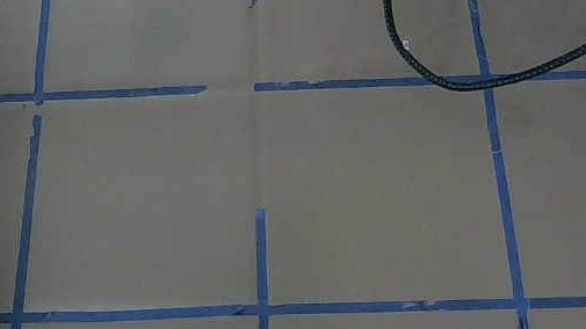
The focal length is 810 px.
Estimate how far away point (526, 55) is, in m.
0.881
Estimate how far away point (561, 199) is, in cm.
81.7
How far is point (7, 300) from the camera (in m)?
0.802
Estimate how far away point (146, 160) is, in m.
0.858
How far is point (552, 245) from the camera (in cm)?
79.7
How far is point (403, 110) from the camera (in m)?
0.864
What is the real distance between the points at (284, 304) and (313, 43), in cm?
28.9
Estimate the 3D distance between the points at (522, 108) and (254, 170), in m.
0.293
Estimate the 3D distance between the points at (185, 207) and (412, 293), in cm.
24.1
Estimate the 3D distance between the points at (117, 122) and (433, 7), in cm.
37.4
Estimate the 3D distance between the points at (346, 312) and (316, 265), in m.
0.053
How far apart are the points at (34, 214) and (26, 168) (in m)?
0.053
